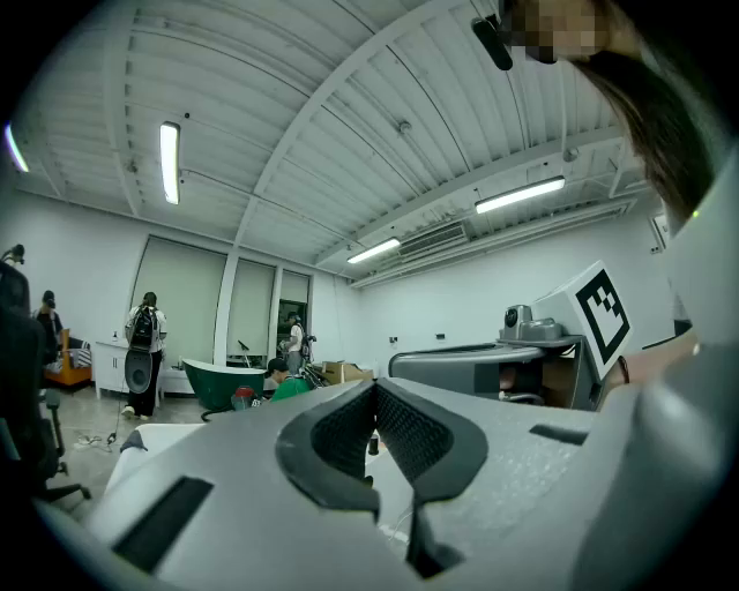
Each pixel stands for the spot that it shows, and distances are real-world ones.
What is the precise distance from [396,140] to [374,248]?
1.723m

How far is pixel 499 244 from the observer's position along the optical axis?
2701 mm

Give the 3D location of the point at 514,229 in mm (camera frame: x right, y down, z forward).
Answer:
(2371, -1072, 2303)

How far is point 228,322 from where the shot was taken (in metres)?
2.563

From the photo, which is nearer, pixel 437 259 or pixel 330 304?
pixel 437 259

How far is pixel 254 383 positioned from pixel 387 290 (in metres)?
3.400

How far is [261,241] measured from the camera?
304.1cm

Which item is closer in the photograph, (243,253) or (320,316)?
(243,253)

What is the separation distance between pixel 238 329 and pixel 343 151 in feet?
10.942

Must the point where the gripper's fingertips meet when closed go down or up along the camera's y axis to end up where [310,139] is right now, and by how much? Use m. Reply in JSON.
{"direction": "up", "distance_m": 1.597}

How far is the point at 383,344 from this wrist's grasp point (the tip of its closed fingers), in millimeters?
4216

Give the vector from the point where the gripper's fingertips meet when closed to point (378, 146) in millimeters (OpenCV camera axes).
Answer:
(66, -1582, 1368)

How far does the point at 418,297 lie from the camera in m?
3.773

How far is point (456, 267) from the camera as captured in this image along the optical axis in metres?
3.323

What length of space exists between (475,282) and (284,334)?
3.975 metres

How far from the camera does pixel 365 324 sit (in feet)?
15.146

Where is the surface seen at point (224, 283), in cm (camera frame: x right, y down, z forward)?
(-266.1, -18.9, 262.0)

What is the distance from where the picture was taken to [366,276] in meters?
4.749

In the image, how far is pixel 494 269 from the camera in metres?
2.828

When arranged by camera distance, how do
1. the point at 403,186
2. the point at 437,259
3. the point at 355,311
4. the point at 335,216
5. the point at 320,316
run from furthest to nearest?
1. the point at 355,311
2. the point at 320,316
3. the point at 437,259
4. the point at 335,216
5. the point at 403,186

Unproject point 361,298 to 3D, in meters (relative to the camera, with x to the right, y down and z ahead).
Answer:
(-0.252, 0.130, 4.867)

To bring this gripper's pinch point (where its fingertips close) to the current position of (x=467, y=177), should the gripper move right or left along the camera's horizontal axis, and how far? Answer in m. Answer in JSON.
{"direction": "right", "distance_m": 1.163}

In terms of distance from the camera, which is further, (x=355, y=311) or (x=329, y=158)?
(x=355, y=311)

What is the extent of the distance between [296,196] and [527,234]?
3.613 metres

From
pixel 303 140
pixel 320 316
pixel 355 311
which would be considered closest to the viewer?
pixel 303 140

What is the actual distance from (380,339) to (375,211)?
2.950 meters

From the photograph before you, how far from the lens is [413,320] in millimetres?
3745
